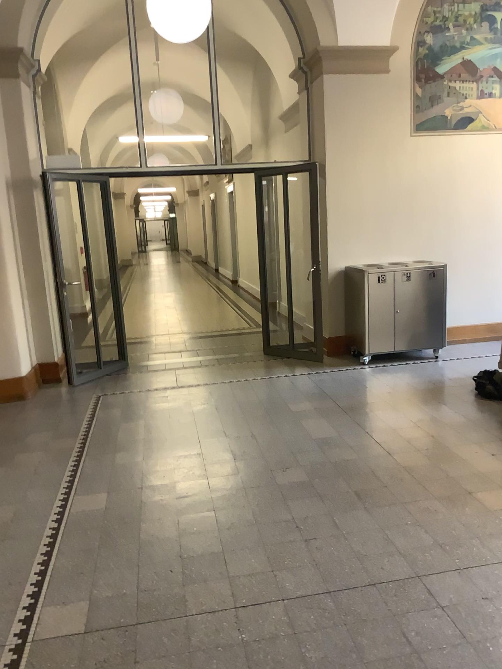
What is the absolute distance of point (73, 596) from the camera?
7.86 ft

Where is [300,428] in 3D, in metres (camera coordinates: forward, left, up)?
(4.14, -0.38, -0.76)

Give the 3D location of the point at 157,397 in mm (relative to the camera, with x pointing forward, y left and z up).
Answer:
(4980, 834, -629)

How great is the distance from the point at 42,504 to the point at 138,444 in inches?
35.4

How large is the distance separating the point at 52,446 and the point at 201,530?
1.70 meters

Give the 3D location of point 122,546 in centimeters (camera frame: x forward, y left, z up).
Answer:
(274, 63, -108)

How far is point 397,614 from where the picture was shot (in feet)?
7.13

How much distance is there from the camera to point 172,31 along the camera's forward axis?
4.21m

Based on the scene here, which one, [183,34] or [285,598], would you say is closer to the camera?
[285,598]

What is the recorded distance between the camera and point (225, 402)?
477 cm

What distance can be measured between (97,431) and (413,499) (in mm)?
2434

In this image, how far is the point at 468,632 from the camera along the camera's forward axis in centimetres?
206

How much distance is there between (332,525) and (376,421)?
59.1 inches

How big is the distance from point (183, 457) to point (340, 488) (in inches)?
43.9

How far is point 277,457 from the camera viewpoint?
3.68 meters

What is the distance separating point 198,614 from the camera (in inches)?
88.2

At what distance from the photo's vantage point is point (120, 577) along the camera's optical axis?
8.19 feet

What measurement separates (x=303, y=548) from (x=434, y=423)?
1.85 m

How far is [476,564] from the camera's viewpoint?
2.44m
